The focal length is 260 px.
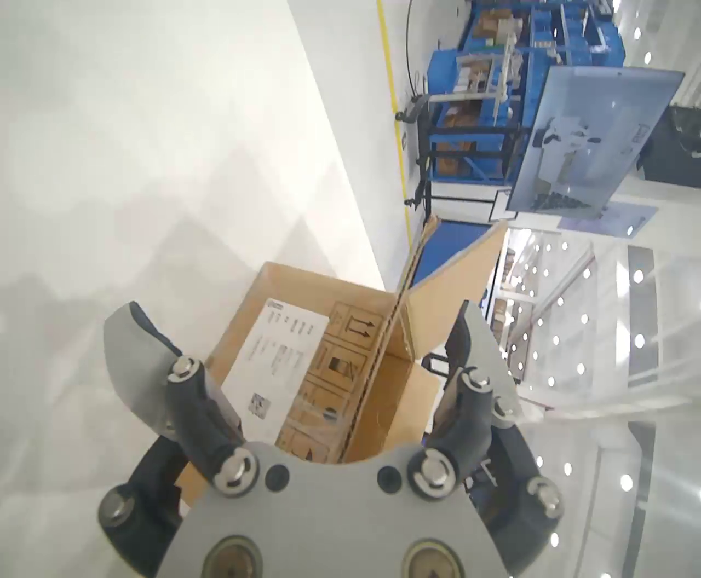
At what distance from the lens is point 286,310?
26.5 centimetres

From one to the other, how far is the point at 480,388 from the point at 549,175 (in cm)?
296.4

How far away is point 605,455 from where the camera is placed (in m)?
3.682

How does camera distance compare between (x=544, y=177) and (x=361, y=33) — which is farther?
(x=544, y=177)

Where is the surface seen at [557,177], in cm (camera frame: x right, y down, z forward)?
(192.0, -100.3, 215.3)

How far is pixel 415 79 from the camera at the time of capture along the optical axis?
7.761ft

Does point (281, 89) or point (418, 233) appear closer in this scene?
point (281, 89)

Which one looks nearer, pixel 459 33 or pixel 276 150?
pixel 276 150

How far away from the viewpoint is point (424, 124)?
2.463 meters

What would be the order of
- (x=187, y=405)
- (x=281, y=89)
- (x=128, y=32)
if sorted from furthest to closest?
1. (x=281, y=89)
2. (x=128, y=32)
3. (x=187, y=405)

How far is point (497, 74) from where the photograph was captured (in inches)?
101.55

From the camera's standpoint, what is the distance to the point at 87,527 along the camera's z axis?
7.16 inches

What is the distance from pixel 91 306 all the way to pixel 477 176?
3.557 metres

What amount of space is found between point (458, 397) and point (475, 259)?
8.58 inches

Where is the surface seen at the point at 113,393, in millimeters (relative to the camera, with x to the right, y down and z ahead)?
(-165, 74, 185)

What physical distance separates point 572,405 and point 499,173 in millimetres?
4160

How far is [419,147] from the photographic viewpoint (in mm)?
2659

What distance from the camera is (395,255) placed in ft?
10.100

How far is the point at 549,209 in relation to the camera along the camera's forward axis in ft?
8.124

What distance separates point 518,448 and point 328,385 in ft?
0.537

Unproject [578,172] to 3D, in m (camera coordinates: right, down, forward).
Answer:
(2.025, -1.006, 2.042)

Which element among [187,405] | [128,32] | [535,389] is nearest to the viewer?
[187,405]
